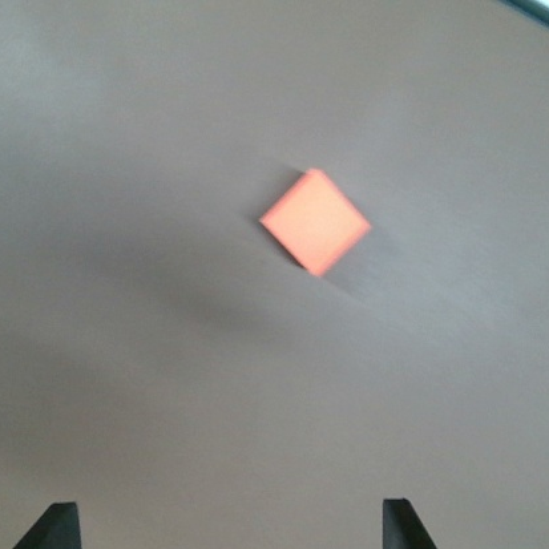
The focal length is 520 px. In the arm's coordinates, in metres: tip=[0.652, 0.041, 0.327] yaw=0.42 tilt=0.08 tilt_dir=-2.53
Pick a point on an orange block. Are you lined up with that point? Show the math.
Orange block: pixel (318, 225)
Going straight down, the gripper lands at: (277, 339)
Offset right in the picture ≈ 0.037 m
Offset up in the picture ≈ 0.102 m
Picture right, in the arm's axes = (cos(yaw), sin(yaw)) = (cos(0.42), sin(0.42)) = (0.913, 0.408)
Picture up, in the arm's axes = (-sin(yaw), cos(yaw)) = (-0.408, 0.913)
Move = offset right * picture right + offset up * picture up = 0.037 * (0.913, 0.408) + 0.102 * (-0.408, 0.913) = (-0.008, 0.108) m
Goal = tip + move = (0.652, 0.041) + (-0.008, 0.108) = (0.644, 0.149) m
Length of the move = sqrt((-0.008)^2 + 0.108^2) = 0.108 m
Lined up (within 0.02 m)? 0.108 >= 0.02, so no
